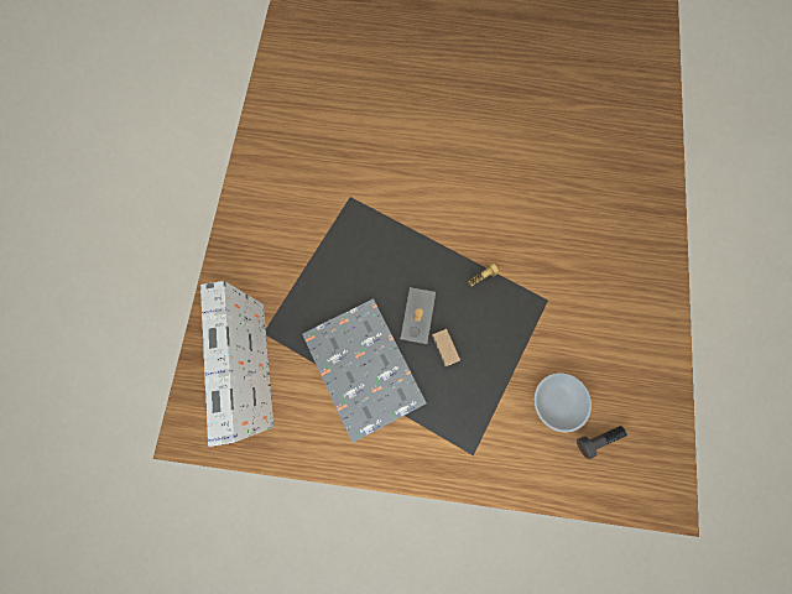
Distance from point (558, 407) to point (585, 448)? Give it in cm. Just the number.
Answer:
6
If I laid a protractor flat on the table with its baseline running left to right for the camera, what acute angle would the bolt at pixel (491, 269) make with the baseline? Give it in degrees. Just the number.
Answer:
33
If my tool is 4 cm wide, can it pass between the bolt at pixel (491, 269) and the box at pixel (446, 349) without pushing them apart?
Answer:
Yes
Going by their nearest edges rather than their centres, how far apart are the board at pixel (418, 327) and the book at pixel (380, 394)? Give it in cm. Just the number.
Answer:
1
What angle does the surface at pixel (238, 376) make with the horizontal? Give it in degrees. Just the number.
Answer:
90
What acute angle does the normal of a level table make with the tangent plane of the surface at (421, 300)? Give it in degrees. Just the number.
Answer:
90
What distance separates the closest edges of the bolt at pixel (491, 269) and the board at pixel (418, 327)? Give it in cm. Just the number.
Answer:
5
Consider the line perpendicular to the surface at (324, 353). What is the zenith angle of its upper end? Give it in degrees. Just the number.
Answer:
0
